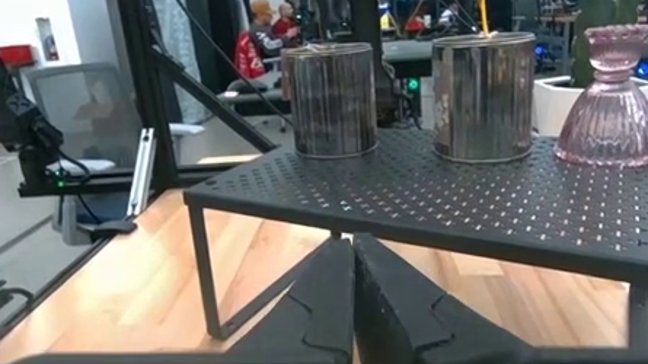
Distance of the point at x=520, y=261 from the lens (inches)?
9.4 inches
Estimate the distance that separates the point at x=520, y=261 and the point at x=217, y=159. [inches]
28.9 inches
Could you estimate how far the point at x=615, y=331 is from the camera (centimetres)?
37.9 centimetres
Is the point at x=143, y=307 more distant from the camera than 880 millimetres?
no
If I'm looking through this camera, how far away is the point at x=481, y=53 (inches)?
13.2 inches
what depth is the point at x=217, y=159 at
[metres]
0.904 metres
